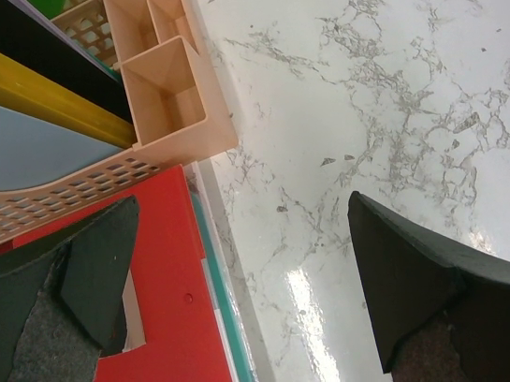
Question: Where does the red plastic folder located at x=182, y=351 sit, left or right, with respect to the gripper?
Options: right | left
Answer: left

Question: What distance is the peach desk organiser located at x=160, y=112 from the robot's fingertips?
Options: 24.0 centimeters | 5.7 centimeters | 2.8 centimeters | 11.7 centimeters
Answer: 24.0 centimeters

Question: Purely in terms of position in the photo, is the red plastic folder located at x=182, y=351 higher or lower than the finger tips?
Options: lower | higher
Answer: lower

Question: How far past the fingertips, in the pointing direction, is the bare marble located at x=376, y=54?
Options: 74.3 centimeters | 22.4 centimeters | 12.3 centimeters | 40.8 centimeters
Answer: 22.4 centimeters

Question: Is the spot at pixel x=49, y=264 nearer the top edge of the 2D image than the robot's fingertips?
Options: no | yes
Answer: no

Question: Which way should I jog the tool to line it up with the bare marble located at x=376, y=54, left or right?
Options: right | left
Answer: right

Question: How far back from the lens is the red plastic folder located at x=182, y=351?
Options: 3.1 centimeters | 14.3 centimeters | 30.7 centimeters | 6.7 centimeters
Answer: 30.7 centimeters

